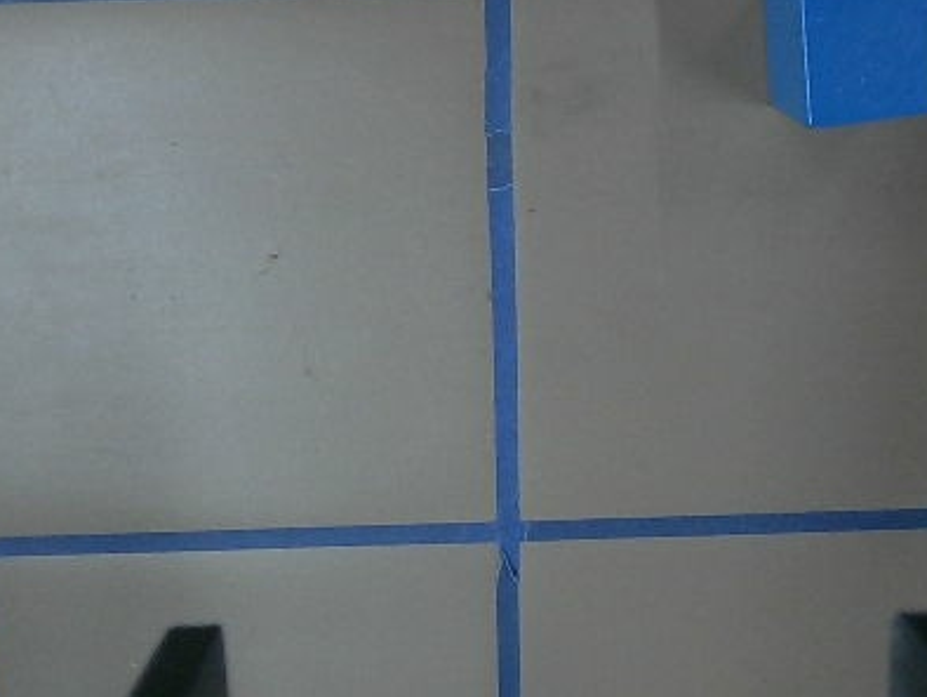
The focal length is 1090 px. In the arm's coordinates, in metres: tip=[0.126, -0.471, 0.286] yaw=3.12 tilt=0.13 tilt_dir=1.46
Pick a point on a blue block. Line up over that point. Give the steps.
Blue block: pixel (859, 36)
Going straight down, the gripper lands at: (510, 238)
Error right in the image ≈ 0.119 m
Error up in the image ≈ 0.081 m
Image right, in the arm's axes = (cos(yaw), sin(yaw)) = (cos(3.12), sin(3.12)) = (-1.000, 0.022)
Image up, in the arm's axes = (-sin(yaw), cos(yaw)) = (-0.022, -1.000)
Move = error right · image right + error up · image up = 0.119 · (-1.000, 0.022) + 0.081 · (-0.022, -1.000) = (-0.121, -0.078) m
Goal = tip + move = (0.126, -0.471) + (-0.121, -0.078) = (0.005, -0.549) m
Distance to move = √((-0.121)² + (-0.078)²) = 0.144 m
Lined up before moving (within 0.02 m)? 0.144 ≥ 0.02, so no
